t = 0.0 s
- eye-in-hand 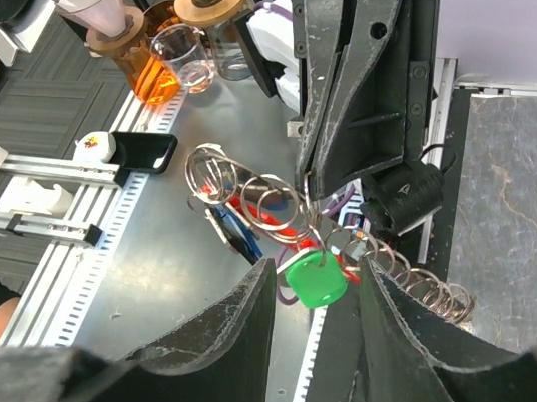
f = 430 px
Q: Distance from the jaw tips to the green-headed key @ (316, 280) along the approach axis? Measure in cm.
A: Approximately 1.1 centimetres.
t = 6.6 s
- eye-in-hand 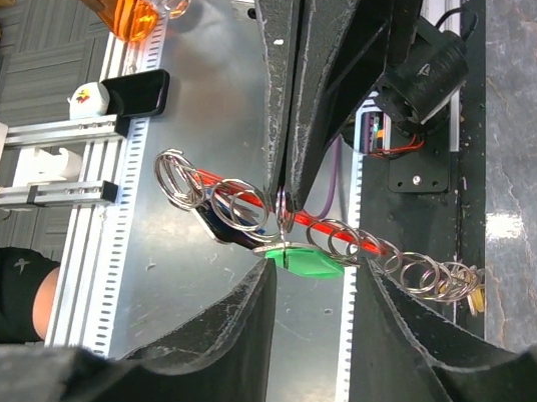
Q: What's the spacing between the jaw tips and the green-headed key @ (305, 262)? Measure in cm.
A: Approximately 2.1 centimetres.
